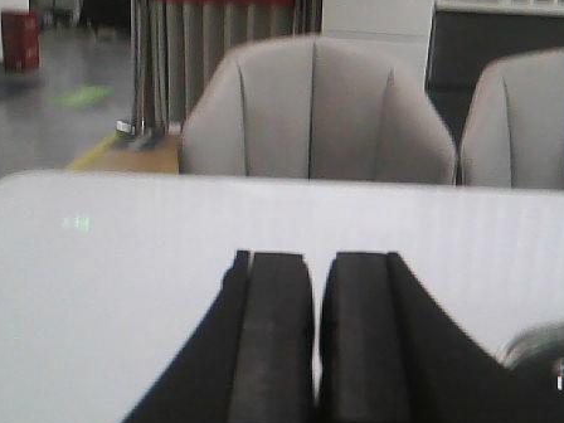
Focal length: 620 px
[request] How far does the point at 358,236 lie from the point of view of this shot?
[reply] roughly 28.1 in
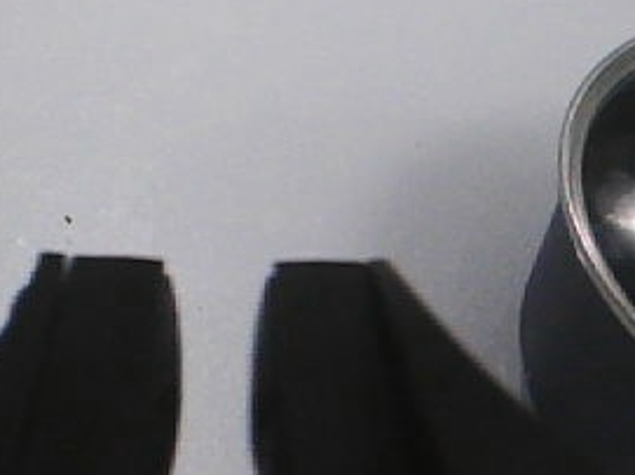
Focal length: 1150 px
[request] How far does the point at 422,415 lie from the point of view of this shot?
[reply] roughly 3.7 in
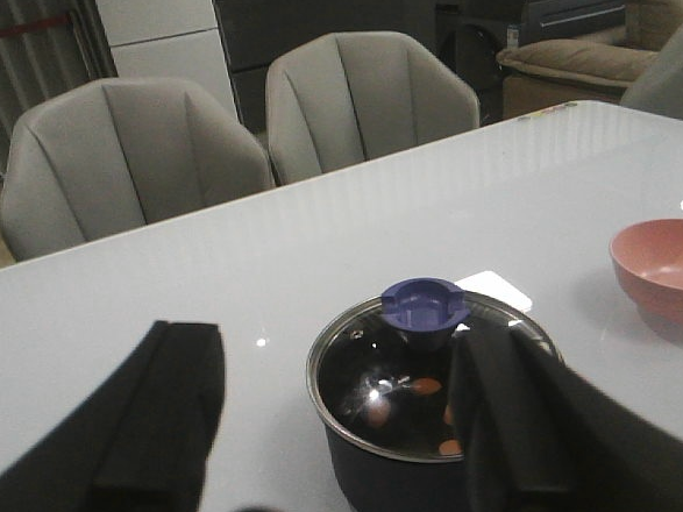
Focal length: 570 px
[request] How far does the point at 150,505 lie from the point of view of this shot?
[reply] roughly 3.0 in
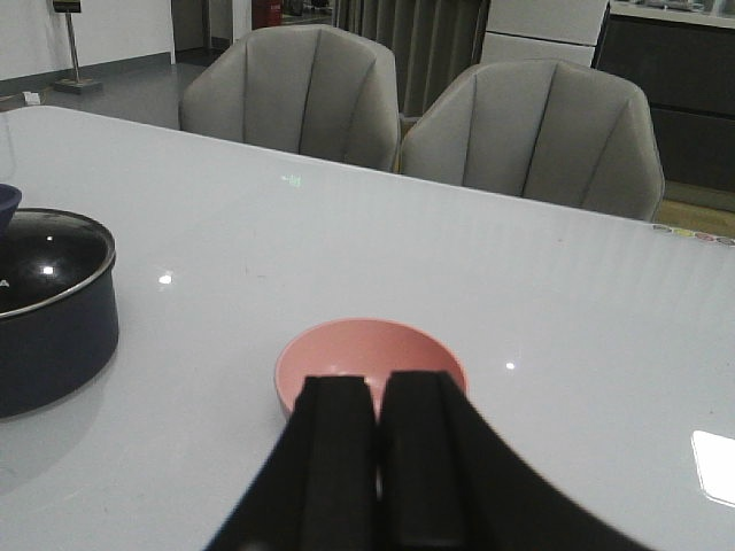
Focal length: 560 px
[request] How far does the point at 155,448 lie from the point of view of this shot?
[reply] roughly 15.5 in
